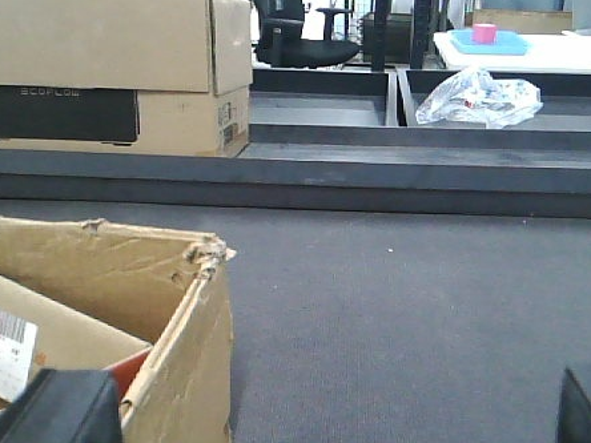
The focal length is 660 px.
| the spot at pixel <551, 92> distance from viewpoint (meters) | 1.86 |
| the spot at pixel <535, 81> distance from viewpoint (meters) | 1.86 |
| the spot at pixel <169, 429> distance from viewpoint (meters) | 0.36 |
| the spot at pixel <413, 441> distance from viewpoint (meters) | 0.54 |
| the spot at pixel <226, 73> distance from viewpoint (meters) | 0.97 |
